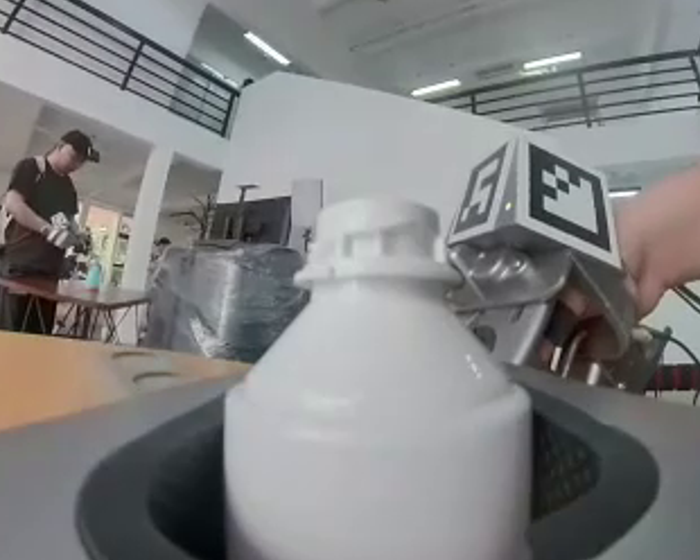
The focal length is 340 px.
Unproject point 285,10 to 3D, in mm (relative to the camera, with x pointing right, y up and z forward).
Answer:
(-1359, 5206, 5265)

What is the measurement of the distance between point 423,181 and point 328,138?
1383 mm

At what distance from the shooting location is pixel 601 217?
0.469ft

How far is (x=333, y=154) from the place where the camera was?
357.4 cm

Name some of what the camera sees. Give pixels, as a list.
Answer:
- bottle [378,513]

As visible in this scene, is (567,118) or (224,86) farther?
(224,86)

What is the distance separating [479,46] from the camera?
6022 millimetres

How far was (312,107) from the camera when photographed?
152.00 inches

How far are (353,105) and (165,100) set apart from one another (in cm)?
304.6

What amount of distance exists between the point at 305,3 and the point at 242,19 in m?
1.63

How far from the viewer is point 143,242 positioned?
14.349 ft

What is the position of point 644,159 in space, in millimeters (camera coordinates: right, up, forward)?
(3449, 1237, 2988)

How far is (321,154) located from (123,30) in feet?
11.28

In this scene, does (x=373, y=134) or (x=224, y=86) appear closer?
(x=373, y=134)

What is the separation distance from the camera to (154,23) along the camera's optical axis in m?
3.81

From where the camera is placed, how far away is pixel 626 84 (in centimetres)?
330.5

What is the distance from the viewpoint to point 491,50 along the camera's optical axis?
19.965 ft

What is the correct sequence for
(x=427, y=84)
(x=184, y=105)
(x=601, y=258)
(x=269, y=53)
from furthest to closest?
(x=427, y=84)
(x=269, y=53)
(x=184, y=105)
(x=601, y=258)
